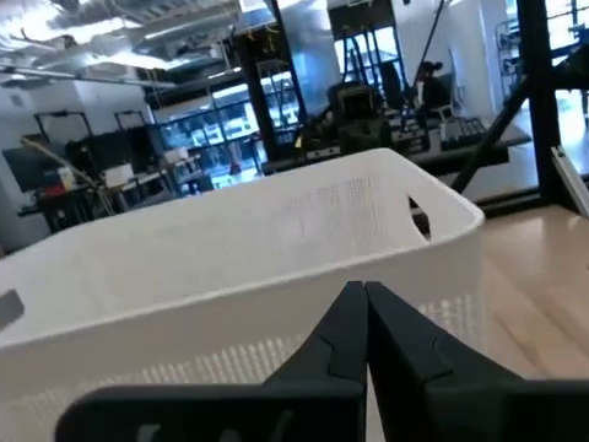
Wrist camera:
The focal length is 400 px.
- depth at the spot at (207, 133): 490 cm.
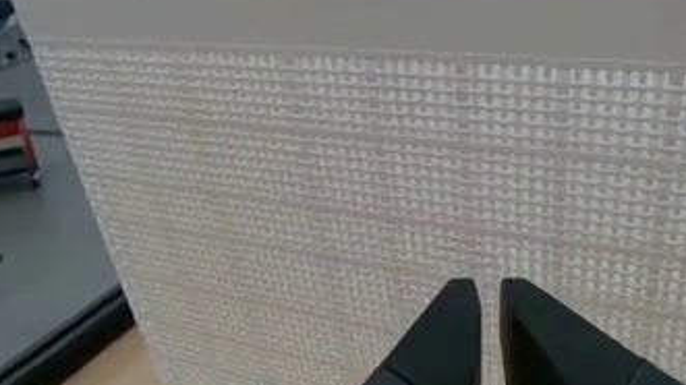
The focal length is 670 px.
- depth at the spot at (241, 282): 26 cm.
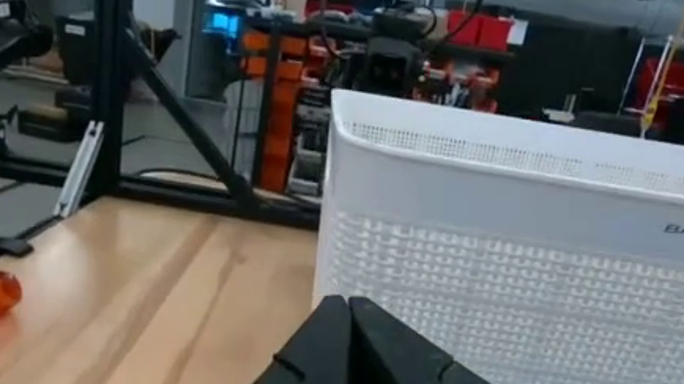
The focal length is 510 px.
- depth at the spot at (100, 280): 48 cm.
